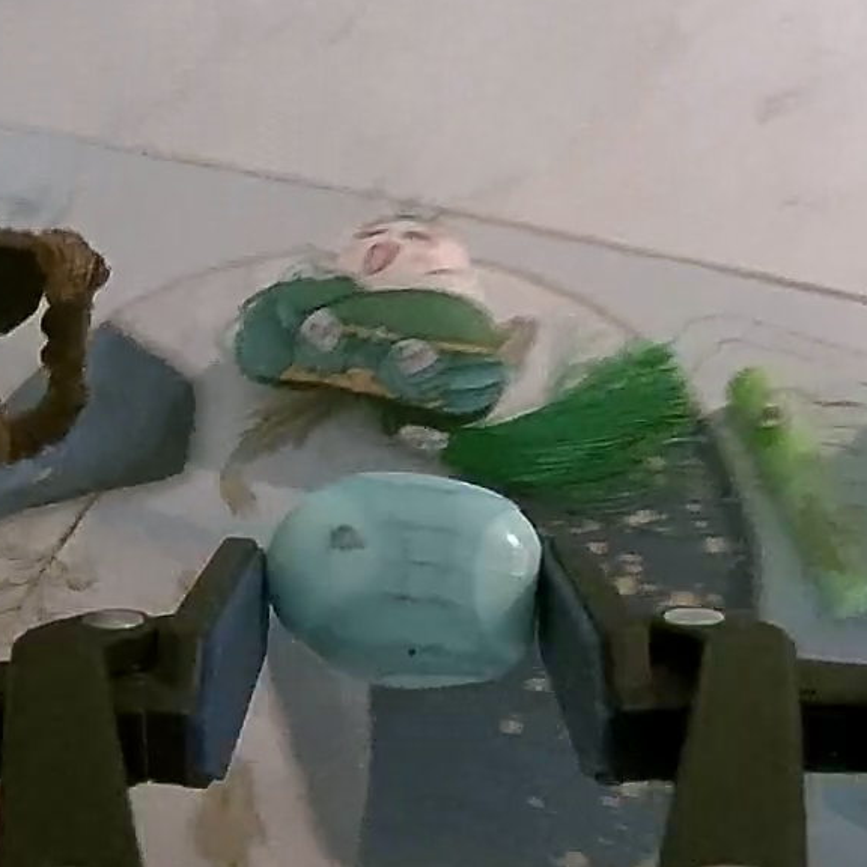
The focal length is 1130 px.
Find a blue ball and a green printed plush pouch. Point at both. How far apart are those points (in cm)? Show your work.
Blue ball: pixel (407, 575), depth: about 13.6 cm
Green printed plush pouch: pixel (392, 334), depth: about 32.3 cm
Gap across the image: about 2.4 cm
Depth gap = 32.3 - 13.6 = 18.7 cm
Distance = sqrt(gap across the image^2 + depth gap^2) = sqrt(2.4^2 + 18.7^2) = 18.9 cm
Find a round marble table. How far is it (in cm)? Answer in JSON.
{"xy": [414, 18], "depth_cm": 49.6}
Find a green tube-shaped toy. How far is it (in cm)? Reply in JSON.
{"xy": [798, 492], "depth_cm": 29.9}
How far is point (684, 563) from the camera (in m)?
0.304
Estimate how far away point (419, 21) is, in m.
0.493
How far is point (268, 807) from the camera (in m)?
0.265
